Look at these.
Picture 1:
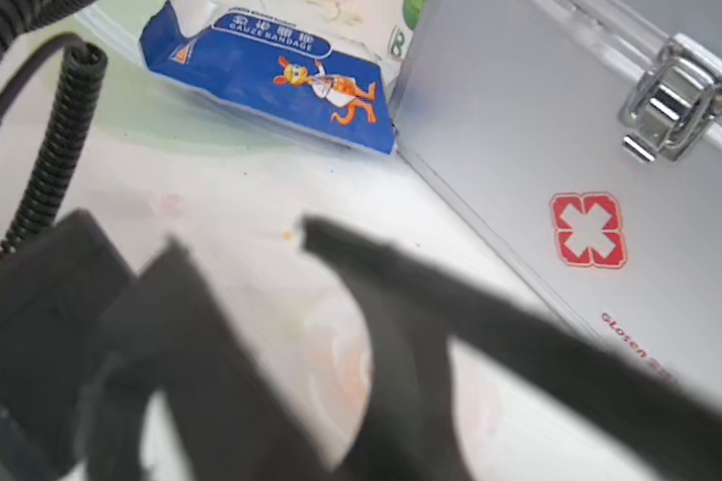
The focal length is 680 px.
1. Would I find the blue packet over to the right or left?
left
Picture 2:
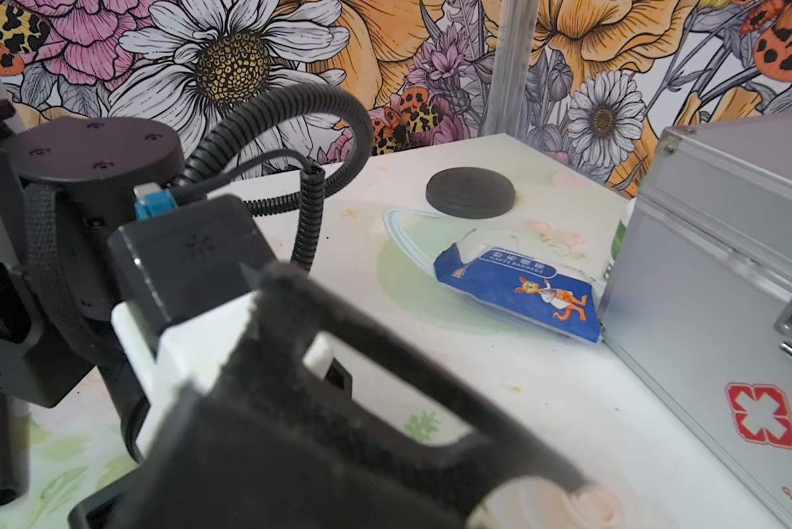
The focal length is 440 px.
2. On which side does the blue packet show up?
right
